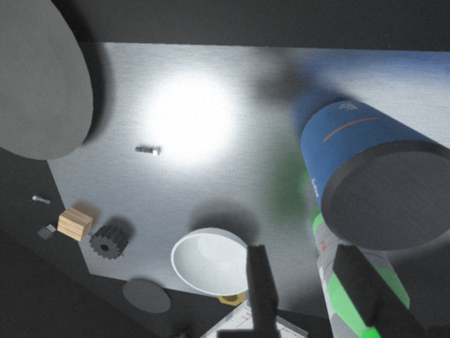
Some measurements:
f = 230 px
Operator: Okay so which is closer to the fingers, the plate seen at x=41, y=82 or the can?
Robot: can
Operator: In which direction and by how much should the end effector translate sideways to align with the bolt seen at x=41, y=199 (cm)? Use signs: + is right.
Robot: -29.2
Operator: Of the coaster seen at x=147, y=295 and pixel x=27, y=4, which is nearer to your fingertips?
Robot: pixel x=27, y=4
